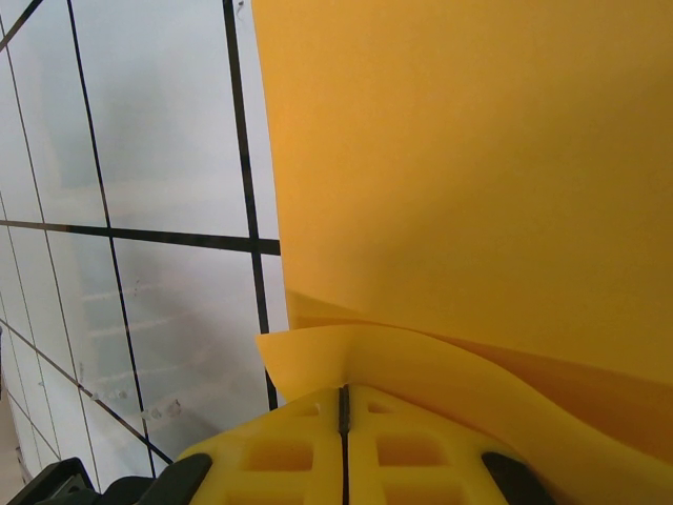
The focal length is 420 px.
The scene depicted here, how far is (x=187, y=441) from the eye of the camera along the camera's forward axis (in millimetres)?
163

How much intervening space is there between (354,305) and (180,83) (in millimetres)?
82

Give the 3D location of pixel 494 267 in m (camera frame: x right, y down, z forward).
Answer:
(0.026, 0.002, 0.067)

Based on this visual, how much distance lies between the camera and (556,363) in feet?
0.21

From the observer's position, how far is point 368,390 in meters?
0.09

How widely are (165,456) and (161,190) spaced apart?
0.12m

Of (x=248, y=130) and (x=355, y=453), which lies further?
(x=248, y=130)

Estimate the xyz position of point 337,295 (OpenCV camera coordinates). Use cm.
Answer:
(0.0, 0.8, 9.1)

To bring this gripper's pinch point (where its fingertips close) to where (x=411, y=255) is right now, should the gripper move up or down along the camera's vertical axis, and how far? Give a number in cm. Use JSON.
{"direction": "up", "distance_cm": 3.5}

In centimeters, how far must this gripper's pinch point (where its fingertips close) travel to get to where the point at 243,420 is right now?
5.1

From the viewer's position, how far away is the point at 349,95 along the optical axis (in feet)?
0.26

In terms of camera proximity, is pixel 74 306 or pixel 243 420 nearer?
pixel 243 420

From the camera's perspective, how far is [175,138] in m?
0.12

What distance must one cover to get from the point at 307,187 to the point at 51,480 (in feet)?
0.45

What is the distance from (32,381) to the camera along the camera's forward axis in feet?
1.21

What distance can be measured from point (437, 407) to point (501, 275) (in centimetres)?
2.8

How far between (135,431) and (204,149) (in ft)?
0.53

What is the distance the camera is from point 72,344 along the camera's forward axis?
0.823ft

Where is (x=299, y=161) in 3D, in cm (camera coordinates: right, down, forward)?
(-0.8, -2.1, 9.1)

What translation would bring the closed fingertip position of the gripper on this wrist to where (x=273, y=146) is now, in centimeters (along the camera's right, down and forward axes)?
(-1.6, -6.0, 0.2)

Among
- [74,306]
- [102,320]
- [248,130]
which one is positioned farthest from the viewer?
[74,306]

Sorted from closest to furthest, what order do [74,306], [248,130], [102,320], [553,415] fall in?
[553,415] → [248,130] → [102,320] → [74,306]

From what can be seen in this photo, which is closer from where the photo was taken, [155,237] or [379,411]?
[379,411]

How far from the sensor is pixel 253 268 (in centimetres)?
11.1

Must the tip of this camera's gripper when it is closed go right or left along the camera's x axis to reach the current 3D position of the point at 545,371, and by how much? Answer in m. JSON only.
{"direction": "right", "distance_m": 0.031}

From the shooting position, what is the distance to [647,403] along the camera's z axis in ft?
0.18

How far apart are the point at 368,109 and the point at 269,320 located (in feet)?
0.20
